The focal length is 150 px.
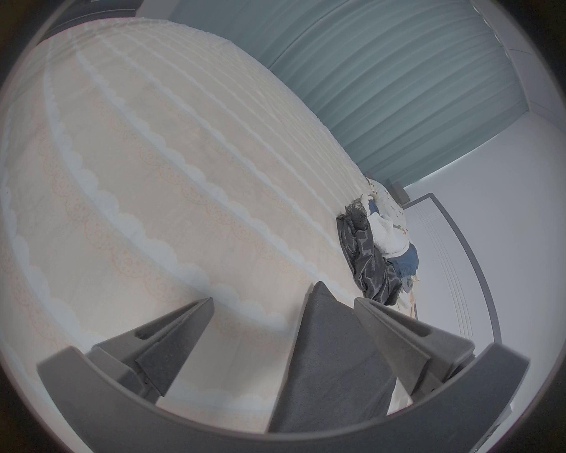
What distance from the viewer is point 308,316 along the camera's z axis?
0.145 meters

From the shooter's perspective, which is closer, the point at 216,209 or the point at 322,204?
the point at 216,209

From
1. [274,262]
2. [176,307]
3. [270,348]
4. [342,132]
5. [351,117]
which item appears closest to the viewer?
[176,307]

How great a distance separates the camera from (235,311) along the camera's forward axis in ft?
0.354

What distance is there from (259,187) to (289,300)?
0.138 m

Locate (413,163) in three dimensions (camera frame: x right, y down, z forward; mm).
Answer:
(1284, -624, 1146)

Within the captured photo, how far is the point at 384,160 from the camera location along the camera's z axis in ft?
4.118

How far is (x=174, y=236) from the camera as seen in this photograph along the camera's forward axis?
0.100m

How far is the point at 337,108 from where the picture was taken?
107.1cm

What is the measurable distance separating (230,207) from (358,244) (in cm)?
23.9

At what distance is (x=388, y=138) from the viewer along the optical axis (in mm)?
1093

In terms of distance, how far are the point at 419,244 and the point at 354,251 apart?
0.975 metres

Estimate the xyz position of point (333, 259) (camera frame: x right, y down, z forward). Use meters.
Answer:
(0.083, 0.054, 0.242)

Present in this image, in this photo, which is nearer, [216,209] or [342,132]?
[216,209]

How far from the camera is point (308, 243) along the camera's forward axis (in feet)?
0.694

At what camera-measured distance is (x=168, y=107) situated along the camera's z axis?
0.133 meters

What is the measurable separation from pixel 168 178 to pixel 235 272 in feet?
0.332

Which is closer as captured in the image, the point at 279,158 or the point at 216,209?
the point at 216,209

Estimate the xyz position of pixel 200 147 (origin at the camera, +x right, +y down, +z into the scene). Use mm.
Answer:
(-93, -90, 149)

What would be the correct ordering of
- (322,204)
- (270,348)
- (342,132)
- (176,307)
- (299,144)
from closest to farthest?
1. (176,307)
2. (270,348)
3. (322,204)
4. (299,144)
5. (342,132)

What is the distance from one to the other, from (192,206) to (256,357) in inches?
5.41

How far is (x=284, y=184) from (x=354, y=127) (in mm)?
1376

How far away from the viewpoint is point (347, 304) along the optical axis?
21.8 cm
